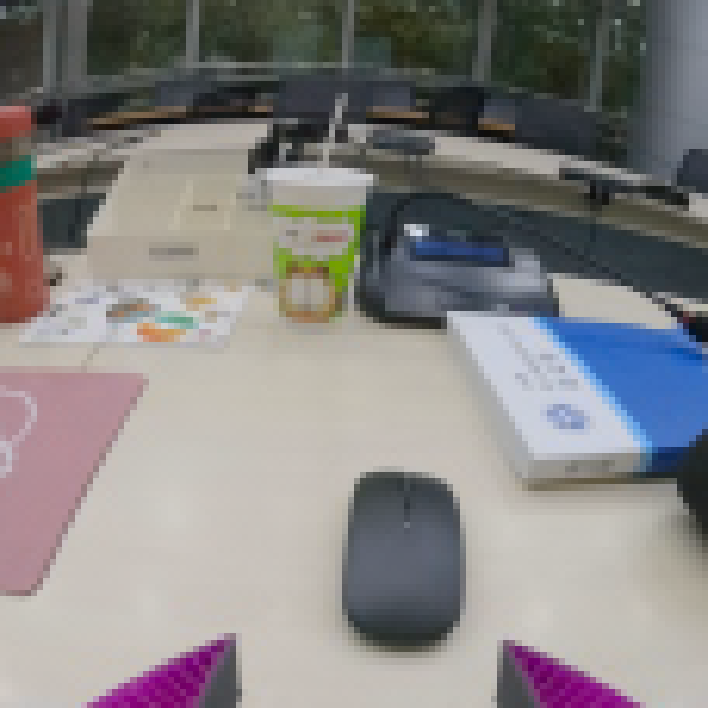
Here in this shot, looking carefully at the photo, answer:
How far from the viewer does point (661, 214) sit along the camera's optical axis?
1.578m

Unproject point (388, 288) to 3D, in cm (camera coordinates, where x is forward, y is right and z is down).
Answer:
(51.7, 3.2, -6.3)

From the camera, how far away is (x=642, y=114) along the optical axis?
134.49 inches

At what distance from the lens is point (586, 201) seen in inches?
61.96

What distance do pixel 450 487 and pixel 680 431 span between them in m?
0.190

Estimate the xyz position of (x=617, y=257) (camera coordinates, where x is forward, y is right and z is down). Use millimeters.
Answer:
(2443, 1286, -519)

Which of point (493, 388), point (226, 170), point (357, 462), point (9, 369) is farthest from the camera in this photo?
point (226, 170)

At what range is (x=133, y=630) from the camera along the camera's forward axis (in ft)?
0.699

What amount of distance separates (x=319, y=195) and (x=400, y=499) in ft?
0.824

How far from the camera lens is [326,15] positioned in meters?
4.322

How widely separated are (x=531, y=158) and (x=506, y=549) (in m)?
1.886

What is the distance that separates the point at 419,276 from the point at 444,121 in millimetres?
2446

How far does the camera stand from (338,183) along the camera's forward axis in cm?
42.2

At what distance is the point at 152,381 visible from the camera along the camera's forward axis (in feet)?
1.309

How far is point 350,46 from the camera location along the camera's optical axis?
450.0 centimetres

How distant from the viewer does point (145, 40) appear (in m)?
4.141

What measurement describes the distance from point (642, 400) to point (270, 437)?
28.0cm

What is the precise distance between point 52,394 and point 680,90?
13.633 ft

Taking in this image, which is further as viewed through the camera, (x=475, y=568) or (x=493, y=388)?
(x=493, y=388)

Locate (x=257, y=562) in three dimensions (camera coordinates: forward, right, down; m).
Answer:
(0.258, -0.050, 0.104)

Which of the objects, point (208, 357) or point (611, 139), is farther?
point (611, 139)

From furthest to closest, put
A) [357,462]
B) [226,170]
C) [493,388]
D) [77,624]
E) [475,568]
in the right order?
1. [226,170]
2. [493,388]
3. [357,462]
4. [475,568]
5. [77,624]

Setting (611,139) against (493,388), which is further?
(611,139)
